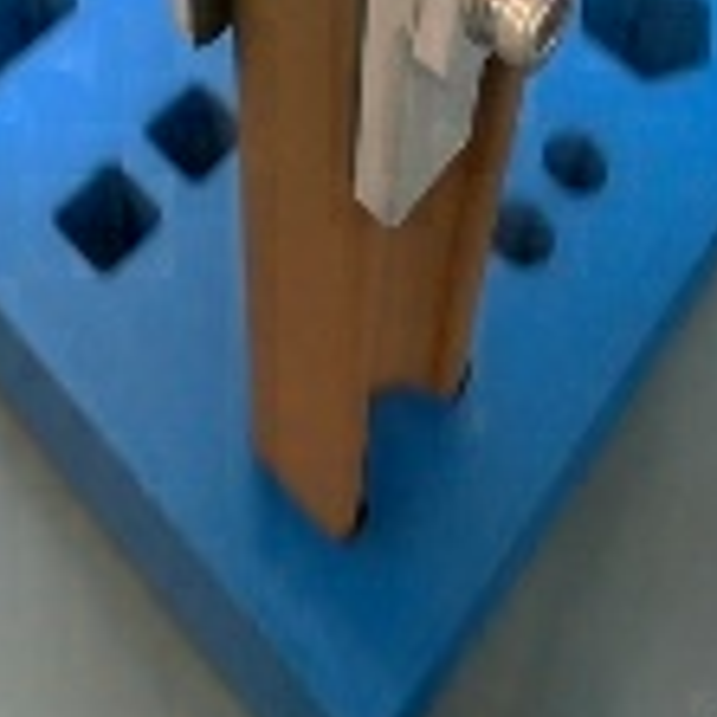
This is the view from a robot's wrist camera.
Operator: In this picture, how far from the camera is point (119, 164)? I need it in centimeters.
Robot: Its depth is about 26.9 centimeters.
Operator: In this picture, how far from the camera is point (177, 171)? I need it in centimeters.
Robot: About 29.8 centimeters from the camera.
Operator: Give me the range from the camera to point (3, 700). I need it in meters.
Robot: The depth is 0.255 meters.
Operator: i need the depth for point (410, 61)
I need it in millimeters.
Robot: Maybe 121 millimeters.
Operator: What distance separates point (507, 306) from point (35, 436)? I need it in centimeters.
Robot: approx 13.4 centimeters
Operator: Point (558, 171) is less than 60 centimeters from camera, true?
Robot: yes
